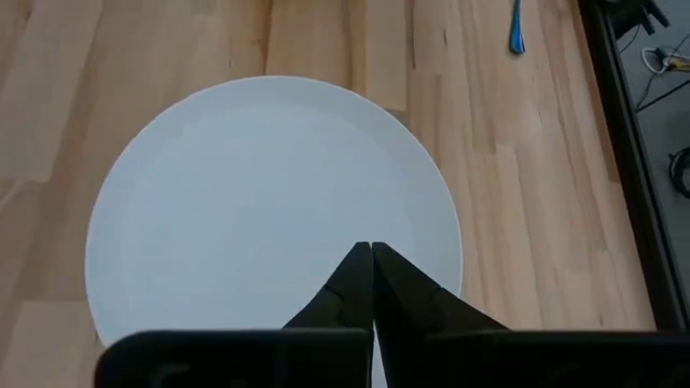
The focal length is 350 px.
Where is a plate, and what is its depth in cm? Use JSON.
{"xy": [270, 205], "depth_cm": 27.2}
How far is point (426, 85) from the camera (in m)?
0.353
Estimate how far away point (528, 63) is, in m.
0.401
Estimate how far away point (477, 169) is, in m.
0.337
